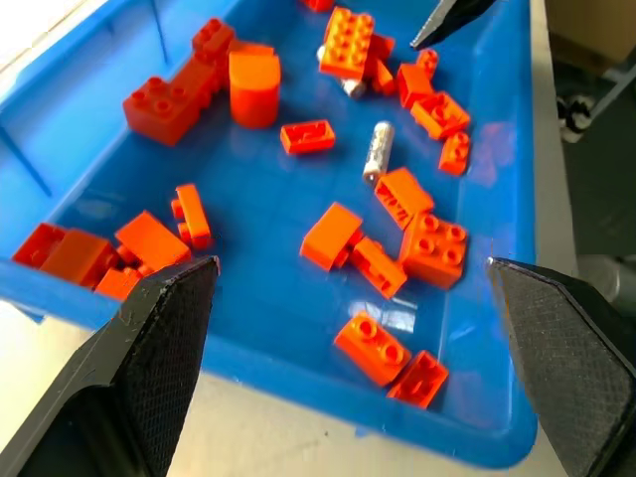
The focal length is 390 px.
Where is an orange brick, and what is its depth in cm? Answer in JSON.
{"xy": [368, 343], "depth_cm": 16.5}
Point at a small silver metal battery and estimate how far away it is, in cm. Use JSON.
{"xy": [376, 164], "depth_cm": 22.3}
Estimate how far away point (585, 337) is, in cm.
6.4
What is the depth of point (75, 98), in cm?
17.6
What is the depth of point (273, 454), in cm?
15.6
